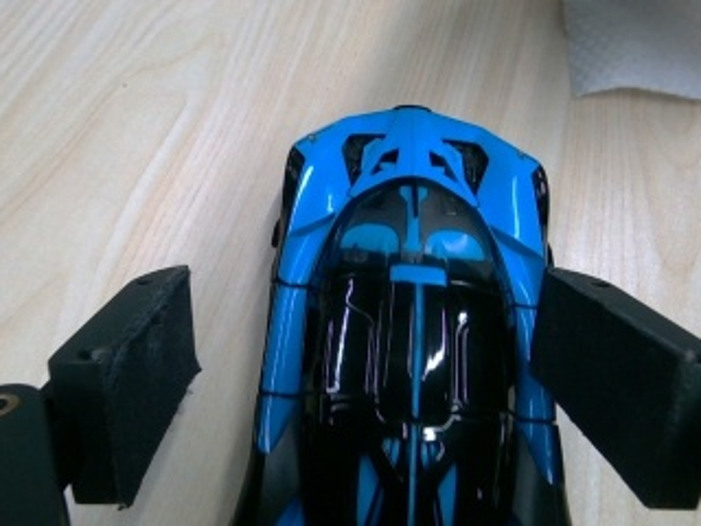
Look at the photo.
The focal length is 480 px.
From where the picture was taken, the point at (60, 332) is about 12.8 cm away.
The distance between the camera and the point at (603, 165) comes out to 15.2 cm.
From the lens, the point at (452, 150) is about 10.7 cm away.
Weighing the point at (614, 139) against the point at (180, 380) for camera distance, the nearer is the point at (180, 380).
